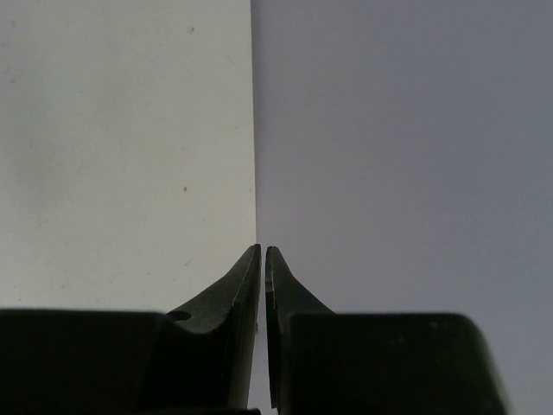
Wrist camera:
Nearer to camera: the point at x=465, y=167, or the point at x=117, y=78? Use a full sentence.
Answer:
Between the point at x=465, y=167 and the point at x=117, y=78, the lens is nearest to the point at x=117, y=78.
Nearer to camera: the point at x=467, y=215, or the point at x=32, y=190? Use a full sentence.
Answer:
Between the point at x=467, y=215 and the point at x=32, y=190, the lens is nearest to the point at x=32, y=190.
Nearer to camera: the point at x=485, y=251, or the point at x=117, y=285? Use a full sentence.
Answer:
Between the point at x=485, y=251 and the point at x=117, y=285, the lens is nearest to the point at x=117, y=285.
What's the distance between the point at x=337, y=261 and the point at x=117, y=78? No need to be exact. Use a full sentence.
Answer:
The real-world distance between the point at x=337, y=261 and the point at x=117, y=78 is approximately 50 centimetres.
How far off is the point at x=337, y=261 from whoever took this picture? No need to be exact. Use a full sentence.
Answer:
The camera depth at the point at x=337, y=261 is 68 centimetres.
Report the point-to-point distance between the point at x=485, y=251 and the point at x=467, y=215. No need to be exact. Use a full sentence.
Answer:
The Euclidean distance from the point at x=485, y=251 to the point at x=467, y=215 measures 7 centimetres.
